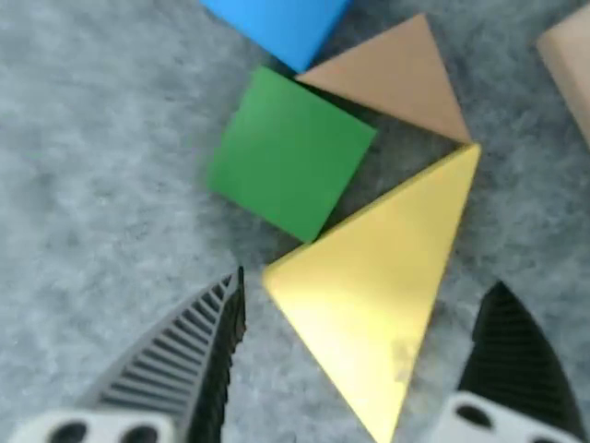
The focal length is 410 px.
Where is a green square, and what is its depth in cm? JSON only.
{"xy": [290, 152], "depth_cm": 11.0}
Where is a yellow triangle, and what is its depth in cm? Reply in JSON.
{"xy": [378, 305], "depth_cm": 11.7}
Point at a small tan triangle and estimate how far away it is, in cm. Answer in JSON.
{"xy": [396, 83], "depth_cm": 10.4}
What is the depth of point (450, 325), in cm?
12.5
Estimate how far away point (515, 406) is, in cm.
7.3
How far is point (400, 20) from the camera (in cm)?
10.9
